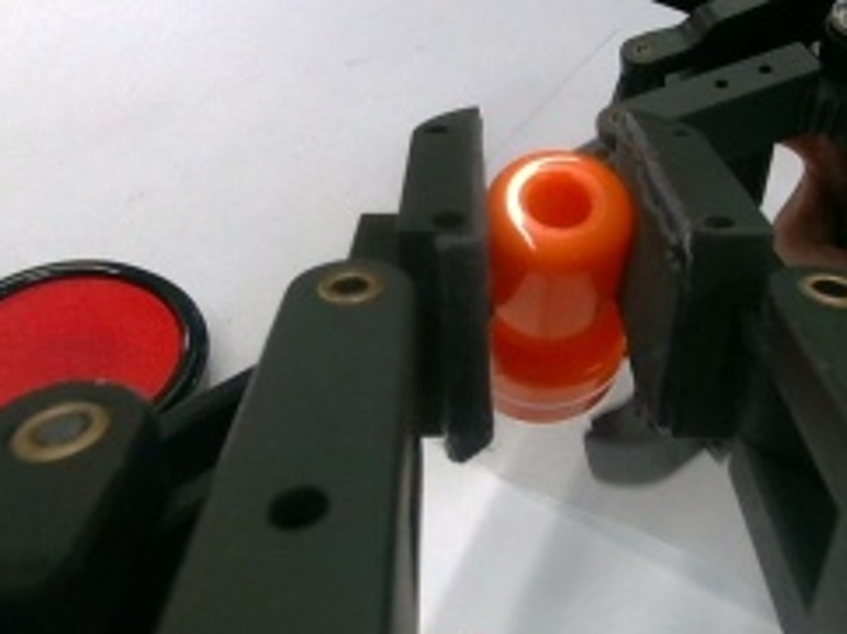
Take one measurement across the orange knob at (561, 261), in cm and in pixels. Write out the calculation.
Real size ≈ 3.7 cm
Edge pixels: (561, 152), (561, 418)
Apparent size = 418 − 152 = 266 px
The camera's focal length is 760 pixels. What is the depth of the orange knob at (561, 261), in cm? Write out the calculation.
Distance = focal length × real size / apparent size = 760 × 3.7 / 266 = 10.6 cm
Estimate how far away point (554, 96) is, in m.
0.368
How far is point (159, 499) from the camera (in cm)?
6.2
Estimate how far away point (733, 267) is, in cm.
8.1
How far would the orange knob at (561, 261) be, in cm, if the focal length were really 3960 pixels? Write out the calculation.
Distance = focal length × real size / apparent size = 3960 × 3.7 / 266 = 55.1 cm
